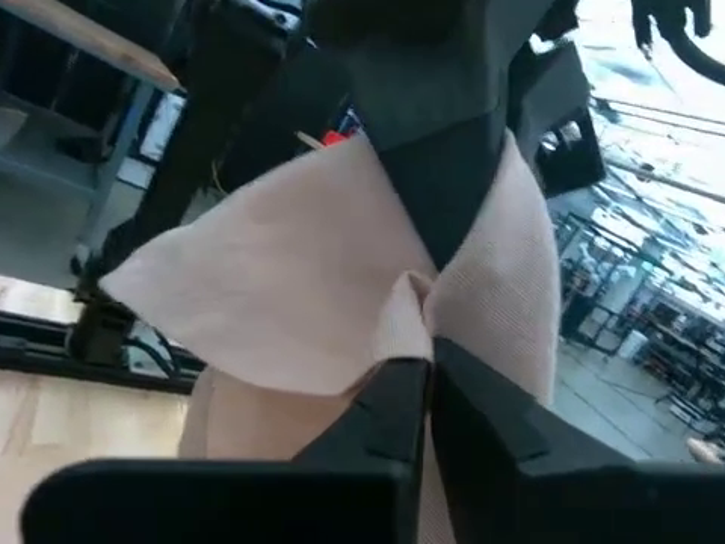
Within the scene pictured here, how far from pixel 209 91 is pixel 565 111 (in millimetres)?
358

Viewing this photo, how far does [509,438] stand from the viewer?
6.1 cm

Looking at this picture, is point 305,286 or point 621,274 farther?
point 621,274

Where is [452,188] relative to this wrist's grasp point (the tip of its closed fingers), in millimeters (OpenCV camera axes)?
(7, -39, 7)

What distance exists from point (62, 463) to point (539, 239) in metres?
0.468

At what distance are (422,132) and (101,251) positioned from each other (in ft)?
1.462

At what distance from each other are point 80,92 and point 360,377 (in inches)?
125.96

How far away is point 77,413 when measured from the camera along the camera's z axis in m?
0.485

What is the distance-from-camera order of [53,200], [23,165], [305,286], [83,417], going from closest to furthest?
[305,286] → [83,417] → [23,165] → [53,200]

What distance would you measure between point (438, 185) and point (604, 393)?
520.5 centimetres

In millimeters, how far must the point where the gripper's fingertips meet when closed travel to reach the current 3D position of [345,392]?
23

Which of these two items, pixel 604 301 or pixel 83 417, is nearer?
pixel 83 417

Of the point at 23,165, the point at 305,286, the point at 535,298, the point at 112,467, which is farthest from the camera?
the point at 23,165

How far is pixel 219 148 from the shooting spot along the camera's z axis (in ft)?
1.490

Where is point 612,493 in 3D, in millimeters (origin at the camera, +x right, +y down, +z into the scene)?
(20, 17, 37)

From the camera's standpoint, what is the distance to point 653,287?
14.624 ft

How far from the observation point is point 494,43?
4.62 inches

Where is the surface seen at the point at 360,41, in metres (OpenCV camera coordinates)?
(-0.001, -0.061, 0.129)

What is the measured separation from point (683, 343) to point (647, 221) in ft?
3.823

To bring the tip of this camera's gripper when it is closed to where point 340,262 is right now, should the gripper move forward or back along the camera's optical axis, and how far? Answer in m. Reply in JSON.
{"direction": "forward", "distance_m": 0.022}

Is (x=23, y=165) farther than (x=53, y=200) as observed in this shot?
No

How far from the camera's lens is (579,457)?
0.057m

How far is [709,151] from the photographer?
414.8cm

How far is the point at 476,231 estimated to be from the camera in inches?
4.31

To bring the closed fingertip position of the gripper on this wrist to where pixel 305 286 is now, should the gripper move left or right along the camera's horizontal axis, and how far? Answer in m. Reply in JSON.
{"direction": "left", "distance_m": 0.029}

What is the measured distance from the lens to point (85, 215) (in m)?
2.723

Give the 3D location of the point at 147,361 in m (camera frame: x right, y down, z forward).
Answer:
(-0.250, 0.105, 0.574)
